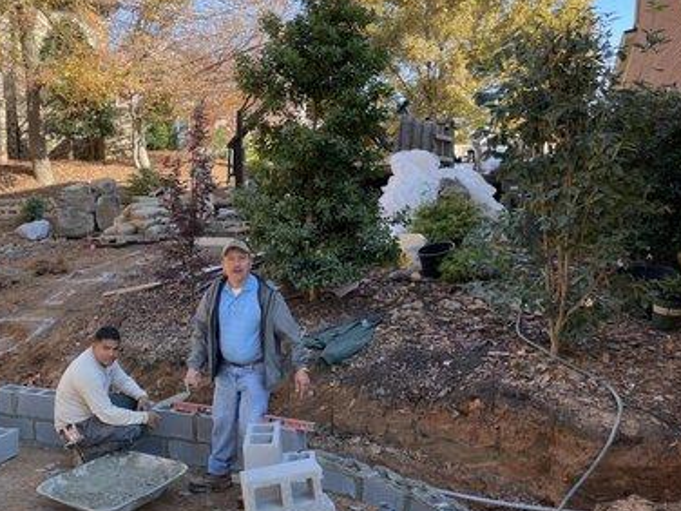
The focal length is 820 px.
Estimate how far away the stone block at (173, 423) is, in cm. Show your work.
Edge pixels: (151, 431), (195, 437)
Actual size ≈ 36.3 cm
Size in pixels = √((195 - 151)² + (437 - 431)²) = 44 px
Distance = focal length × actual size / size in pixels = 820 × 36.3 / 44 = 676.5 cm
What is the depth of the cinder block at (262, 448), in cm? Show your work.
Edge pixels: (263, 422), (263, 467)
Actual size ≈ 28.0 cm
Size in pixels = 467 - 422 = 45 px
Distance = focal length × actual size / size in pixels = 820 × 28.0 / 45 = 510.2 cm
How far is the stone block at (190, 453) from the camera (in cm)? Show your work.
Edge pixels: (167, 448), (208, 456)
Actual size ≈ 33.4 cm
Size in pixels = √((208 - 167)² + (456 - 448)²) = 42 px
Distance = focal length × actual size / size in pixels = 820 × 33.4 / 42 = 652.1 cm
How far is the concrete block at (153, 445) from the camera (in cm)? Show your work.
Edge pixels: (133, 445), (168, 453)
Actual size ≈ 29.6 cm
Size in pixels = √((168 - 133)² + (453 - 445)²) = 36 px
Distance = focal length × actual size / size in pixels = 820 × 29.6 / 36 = 674.2 cm
